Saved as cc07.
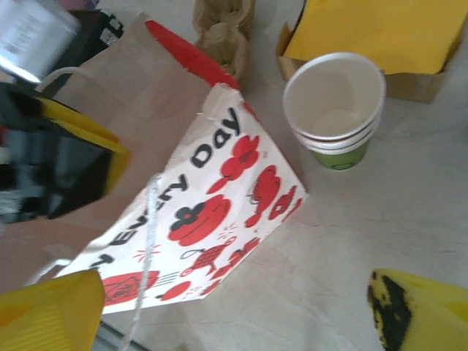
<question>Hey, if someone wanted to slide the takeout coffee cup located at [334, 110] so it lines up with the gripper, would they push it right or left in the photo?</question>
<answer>left</answer>
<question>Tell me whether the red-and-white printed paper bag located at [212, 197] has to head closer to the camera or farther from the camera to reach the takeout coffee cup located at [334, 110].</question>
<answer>farther</answer>
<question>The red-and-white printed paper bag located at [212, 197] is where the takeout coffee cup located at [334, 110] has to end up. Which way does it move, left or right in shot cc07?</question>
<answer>left</answer>
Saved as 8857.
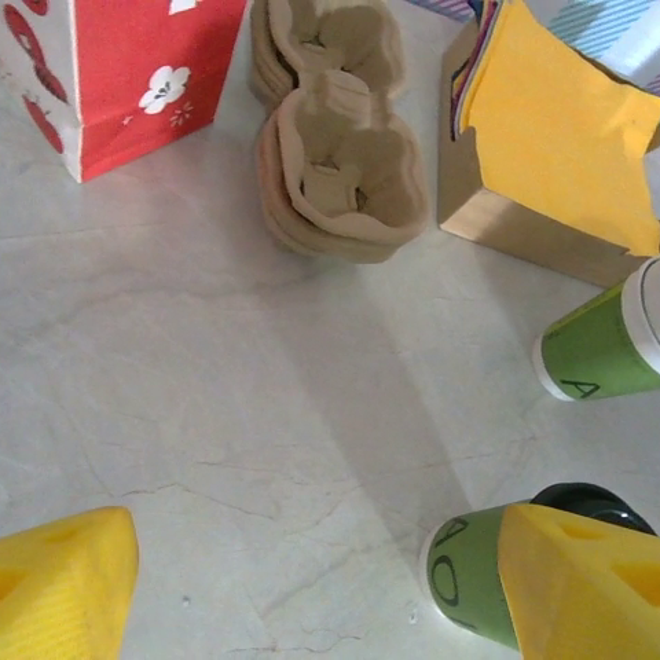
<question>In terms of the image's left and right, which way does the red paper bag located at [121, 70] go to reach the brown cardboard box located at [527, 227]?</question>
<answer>right</answer>
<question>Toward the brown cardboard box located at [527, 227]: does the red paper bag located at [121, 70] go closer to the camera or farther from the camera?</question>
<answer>farther</answer>
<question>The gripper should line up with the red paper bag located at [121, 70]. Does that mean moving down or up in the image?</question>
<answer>up</answer>
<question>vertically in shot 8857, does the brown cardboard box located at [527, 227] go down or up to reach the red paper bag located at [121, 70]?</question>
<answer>up</answer>
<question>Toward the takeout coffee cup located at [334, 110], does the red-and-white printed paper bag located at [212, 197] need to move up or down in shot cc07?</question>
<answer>up</answer>
